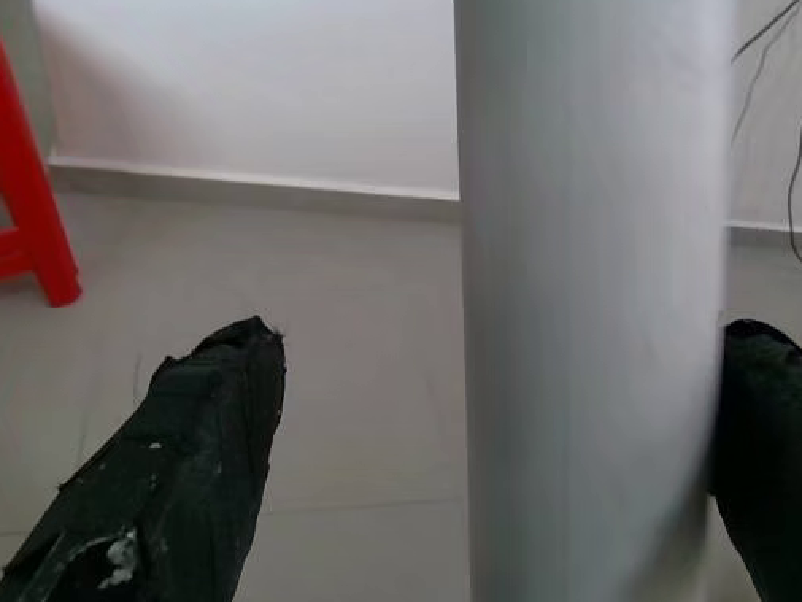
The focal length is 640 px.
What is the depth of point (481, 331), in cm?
8.2
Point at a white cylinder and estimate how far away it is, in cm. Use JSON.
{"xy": [593, 3], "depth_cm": 6.8}
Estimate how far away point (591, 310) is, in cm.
7.4
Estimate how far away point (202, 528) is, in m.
0.07
